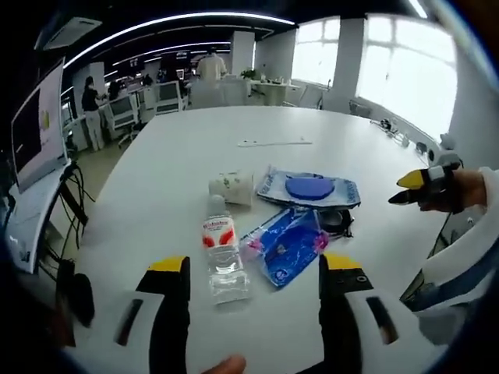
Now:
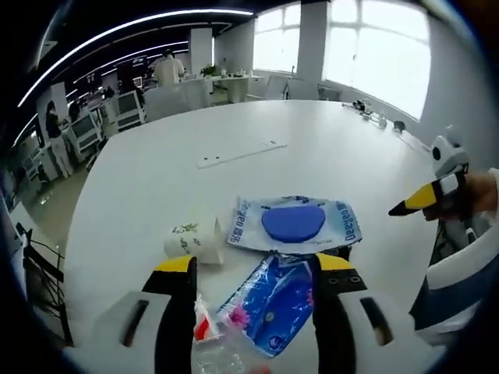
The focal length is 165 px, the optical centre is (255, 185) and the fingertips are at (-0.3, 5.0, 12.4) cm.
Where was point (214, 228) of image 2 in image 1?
[251, 177]
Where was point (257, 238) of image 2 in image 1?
[280, 194]
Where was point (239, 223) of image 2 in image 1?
[268, 183]
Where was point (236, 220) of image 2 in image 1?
[266, 181]
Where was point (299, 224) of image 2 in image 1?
[312, 188]
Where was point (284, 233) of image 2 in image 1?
[300, 193]
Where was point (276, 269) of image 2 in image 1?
[291, 217]
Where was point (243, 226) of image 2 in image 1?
[270, 186]
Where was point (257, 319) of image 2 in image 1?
[270, 248]
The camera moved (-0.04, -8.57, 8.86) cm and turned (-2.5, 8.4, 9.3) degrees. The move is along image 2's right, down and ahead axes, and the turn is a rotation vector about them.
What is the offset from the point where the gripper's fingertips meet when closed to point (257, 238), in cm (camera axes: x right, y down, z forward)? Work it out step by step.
Match in image 1: (280, 194)
Lens distortion: small
Corrected for the turn = (280, 194) rotated by (2.5, -8.4, -9.3) degrees = (256, 185)
Disparity in y = 185 − 238 = -53 px
Pixels from centre = 185 − 185 = 0 px
Depth = (focal length × move down − pixels from centre × move ahead) / disparity = (165 × (-8.57) − 0 × 8.86) / (-53) = (-1414.05 − 0) / (-53) = -1414.05 / (-53) = 26.7 cm
Right of the camera ≈ 0.4 cm
Down from the camera ≈ 8.9 cm
From the fingertips = (right, down, depth) − fingertips = (0.4, 8.9, 26.7) − (-0.3, 5.0, 12.4) = (0.7, 3.9, 14.3) cm
Would the fingertips close on that exact spot? no
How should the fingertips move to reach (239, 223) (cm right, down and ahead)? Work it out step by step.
Match in image 1: (268, 183)
Lens distortion: small
Corrected for the turn = (268, 183) rotated by (2.5, -8.4, -9.3) degrees = (243, 176)
Disparity in y = 176 − 223 = -47 px
Pixels from centre = 176 − 185 = -9 px
Depth = (focal length × move down − pixels from centre × move ahead) / disparity = (165 × (-8.57) − (-9) × 8.86) / (-47) = (-1414.05 − (-79.74)) / (-47) = -1334.31 / (-47) = 28.4 cm
Right of the camera ≈ -2.7 cm
Down from the camera ≈ 6.7 cm
From the fingertips = (right, down, depth) − fingertips = (-2.7, 6.7, 28.4) − (-0.3, 5.0, 12.4) = (-2.4, 1.7, 16.0) cm
Would the fingertips close on that exact spot? no
